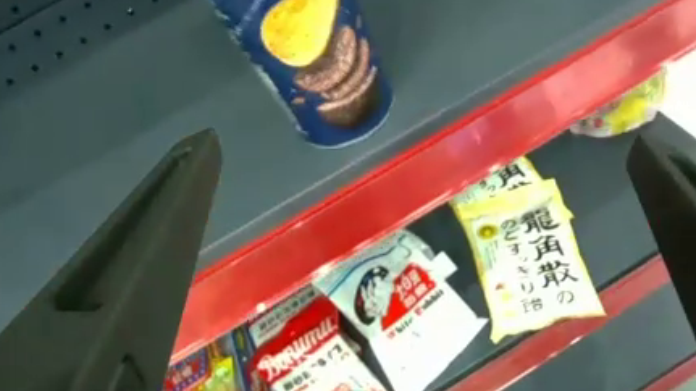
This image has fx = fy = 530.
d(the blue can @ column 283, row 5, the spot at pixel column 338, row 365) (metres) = 0.501
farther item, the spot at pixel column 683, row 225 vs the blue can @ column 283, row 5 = blue can @ column 283, row 5
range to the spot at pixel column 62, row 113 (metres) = 0.461
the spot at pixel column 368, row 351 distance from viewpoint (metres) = 0.666
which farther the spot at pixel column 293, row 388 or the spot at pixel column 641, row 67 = spot at pixel column 293, row 388
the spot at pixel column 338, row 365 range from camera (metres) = 0.651
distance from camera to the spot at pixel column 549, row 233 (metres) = 0.658
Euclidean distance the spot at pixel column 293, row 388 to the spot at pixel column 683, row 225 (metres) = 0.615
